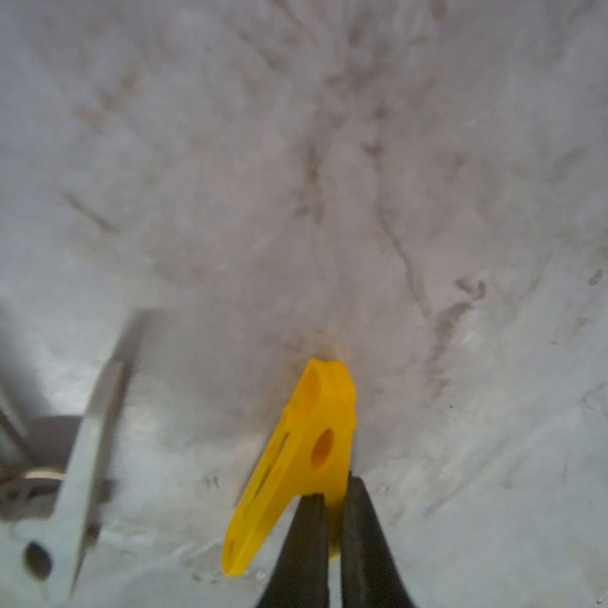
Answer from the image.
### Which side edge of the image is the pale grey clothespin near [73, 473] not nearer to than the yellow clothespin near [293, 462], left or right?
right

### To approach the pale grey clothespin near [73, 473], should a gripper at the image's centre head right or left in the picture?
left

